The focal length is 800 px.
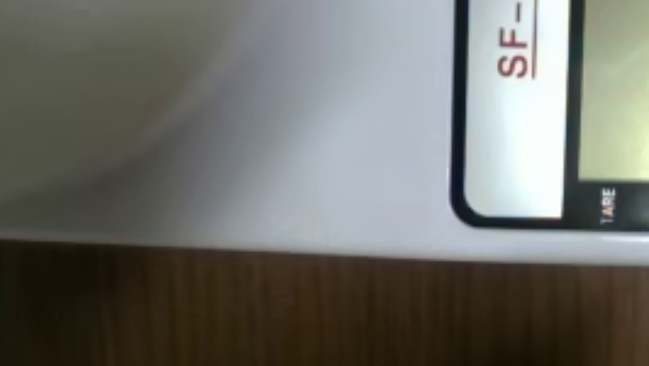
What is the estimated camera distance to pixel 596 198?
11.7 centimetres

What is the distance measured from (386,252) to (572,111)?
0.04 metres

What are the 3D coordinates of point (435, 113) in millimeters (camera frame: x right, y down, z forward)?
(17, -11, 120)

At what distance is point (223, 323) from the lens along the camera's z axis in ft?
0.52

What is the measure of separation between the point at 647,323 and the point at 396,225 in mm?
52

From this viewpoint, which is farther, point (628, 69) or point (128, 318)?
point (128, 318)

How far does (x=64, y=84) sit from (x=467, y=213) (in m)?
0.06

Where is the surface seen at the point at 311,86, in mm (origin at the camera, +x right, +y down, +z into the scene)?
(-2, -15, 124)

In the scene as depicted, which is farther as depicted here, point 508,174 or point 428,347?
point 428,347

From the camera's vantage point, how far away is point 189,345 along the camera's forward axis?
0.16 metres

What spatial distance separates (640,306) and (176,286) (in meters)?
0.09

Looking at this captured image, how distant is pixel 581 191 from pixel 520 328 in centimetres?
3.5

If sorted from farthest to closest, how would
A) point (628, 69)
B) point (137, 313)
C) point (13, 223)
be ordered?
point (137, 313)
point (13, 223)
point (628, 69)

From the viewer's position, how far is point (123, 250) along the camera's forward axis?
0.16 meters

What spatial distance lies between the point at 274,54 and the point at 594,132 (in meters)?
0.05

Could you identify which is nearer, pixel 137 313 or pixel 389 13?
pixel 389 13

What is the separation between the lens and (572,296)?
13.9 cm

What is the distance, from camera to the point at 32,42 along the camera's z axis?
12.0 cm

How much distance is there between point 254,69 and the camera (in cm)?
12.5

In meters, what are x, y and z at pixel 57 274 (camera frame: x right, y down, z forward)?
(-0.052, 0.018, 0.167)

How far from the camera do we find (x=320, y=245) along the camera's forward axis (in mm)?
126

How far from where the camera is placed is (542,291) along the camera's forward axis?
14.0cm

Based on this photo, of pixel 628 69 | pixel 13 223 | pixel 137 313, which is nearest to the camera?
pixel 628 69
